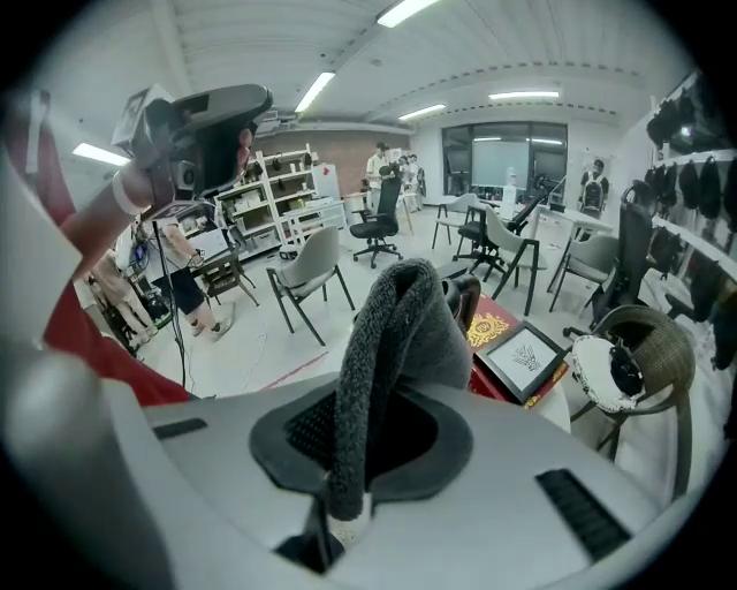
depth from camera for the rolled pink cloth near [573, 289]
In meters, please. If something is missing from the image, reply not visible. not visible
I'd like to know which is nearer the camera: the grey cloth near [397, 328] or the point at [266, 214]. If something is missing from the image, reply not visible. Going with the grey cloth near [397, 328].
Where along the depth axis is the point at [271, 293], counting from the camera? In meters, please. Depth: 1.99 m.
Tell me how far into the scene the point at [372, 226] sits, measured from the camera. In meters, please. It's 2.12 m away.
